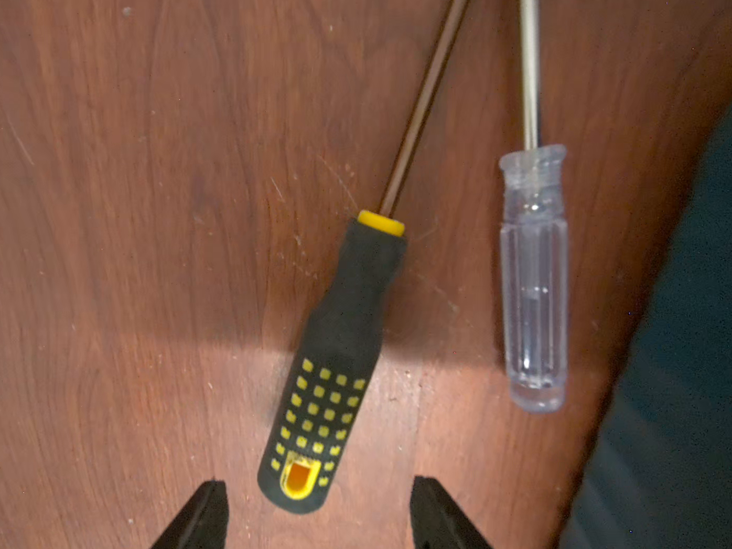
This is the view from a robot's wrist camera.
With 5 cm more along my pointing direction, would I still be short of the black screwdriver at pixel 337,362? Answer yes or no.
No
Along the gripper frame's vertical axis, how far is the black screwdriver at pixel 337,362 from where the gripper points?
Up by 2.7 cm
